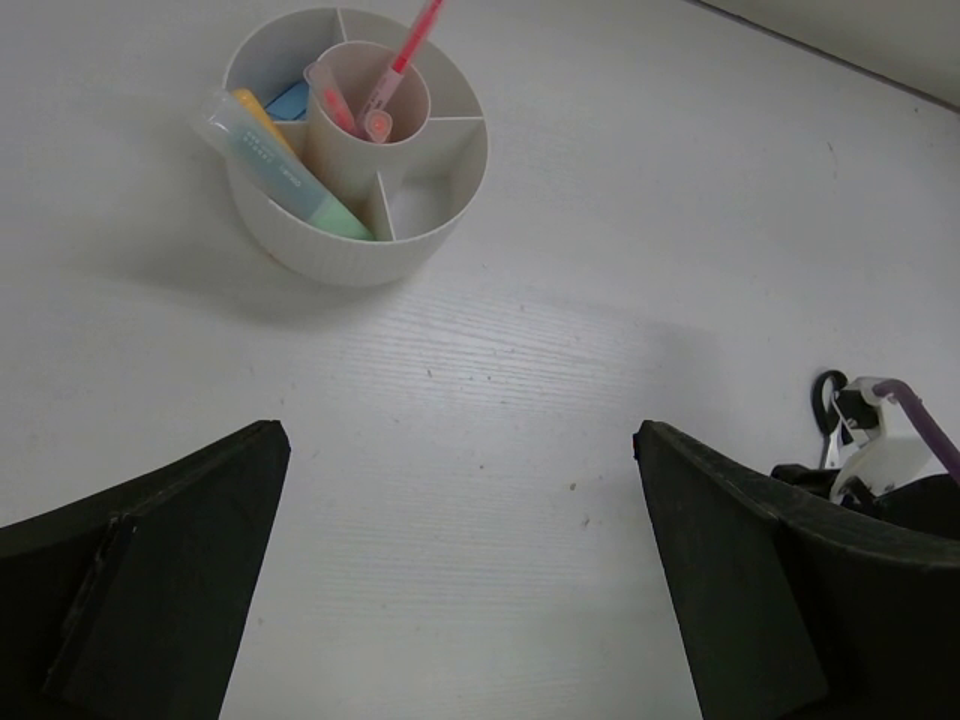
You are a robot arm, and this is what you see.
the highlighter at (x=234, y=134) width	0.022 m
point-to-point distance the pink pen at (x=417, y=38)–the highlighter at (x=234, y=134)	0.107 m
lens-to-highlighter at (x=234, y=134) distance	0.266 m
